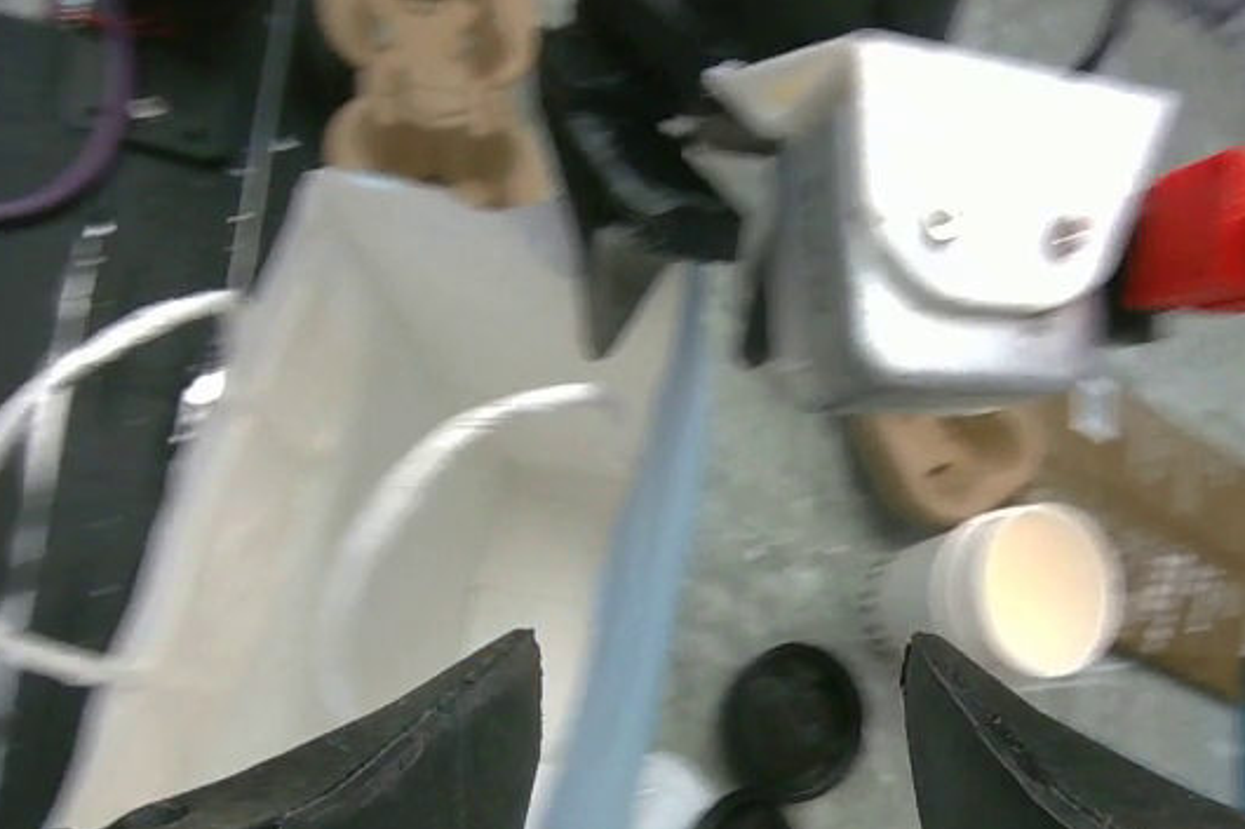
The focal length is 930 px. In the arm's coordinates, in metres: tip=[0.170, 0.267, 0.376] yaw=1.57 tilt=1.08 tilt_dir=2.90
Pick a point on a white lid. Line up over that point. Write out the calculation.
White lid: at (677, 797)
Going straight down, the gripper lands at: (464, 670)
Error right in the image ≈ 0.111 m
Error up in the image ≈ -0.068 m
Image right, in the arm's axes = (cos(yaw), sin(yaw)) = (cos(1.57), sin(1.57)) = (0.001, 1.000)
Image up, in the arm's axes = (-sin(yaw), cos(yaw)) = (-1.000, 0.001)
Move = error right × image right + error up × image up = 0.111 × (0.001, 1.000) + (-0.068) × (-1.000, 0.001) = (0.068, 0.111) m
Target = tip + move = (0.170, 0.267) + (0.068, 0.111) = (0.238, 0.378) m
Length of the move = √(0.068² + 0.111²) = 0.130 m
Already lined up (within 0.02 m)? 0.130 ≥ 0.02, so no
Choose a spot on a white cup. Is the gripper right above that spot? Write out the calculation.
White cup: at (1023, 585)
Going straight down, the gripper lands at: (464, 670)
Error right in the image ≈ 0.255 m
Error up in the image ≈ 0.042 m
Image right, in the arm's axes = (cos(yaw), sin(yaw)) = (cos(1.57), sin(1.57)) = (0.001, 1.000)
Image up, in the arm's axes = (-sin(yaw), cos(yaw)) = (-1.000, 0.001)
Move = error right × image right + error up × image up = 0.255 × (0.001, 1.000) + 0.042 × (-1.000, 0.001) = (-0.042, 0.255) m
Target = tip + move = (0.170, 0.267) + (-0.042, 0.255) = (0.128, 0.522) m
Length of the move = √((-0.042)² + 0.255²) = 0.258 m
Lined up (within 0.02 m)? 0.258 ≥ 0.02, so no
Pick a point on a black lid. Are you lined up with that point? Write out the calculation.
Black lid: at (792, 708)
Going straight down, the gripper lands at: (464, 670)
Error right in the image ≈ 0.189 m
Error up in the image ≈ -0.021 m
Image right, in the arm's axes = (cos(yaw), sin(yaw)) = (cos(1.57), sin(1.57)) = (0.001, 1.000)
Image up, in the arm's axes = (-sin(yaw), cos(yaw)) = (-1.000, 0.001)
Move = error right × image right + error up × image up = 0.189 × (0.001, 1.000) + (-0.021) × (-1.000, 0.001) = (0.021, 0.189) m
Target = tip + move = (0.170, 0.267) + (0.021, 0.189) = (0.191, 0.456) m
Length of the move = √(0.021² + 0.189²) = 0.190 m
Lined up (within 0.02 m)? 0.190 ≥ 0.02, so no
